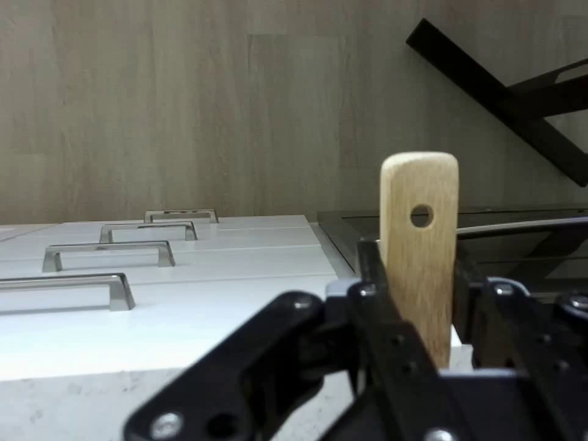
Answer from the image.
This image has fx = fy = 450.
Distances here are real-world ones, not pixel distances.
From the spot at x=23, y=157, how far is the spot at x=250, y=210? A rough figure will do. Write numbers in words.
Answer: Fifty-seven centimetres.
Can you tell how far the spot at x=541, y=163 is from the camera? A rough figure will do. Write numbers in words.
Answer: One hundred twenty-one centimetres.
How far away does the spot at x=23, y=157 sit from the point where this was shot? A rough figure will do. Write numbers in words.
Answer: One hundred seventeen centimetres.
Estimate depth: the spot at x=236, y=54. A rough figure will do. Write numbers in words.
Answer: One hundred sixteen centimetres.
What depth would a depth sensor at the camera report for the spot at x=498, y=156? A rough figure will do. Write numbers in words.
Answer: One hundred twenty-one centimetres.
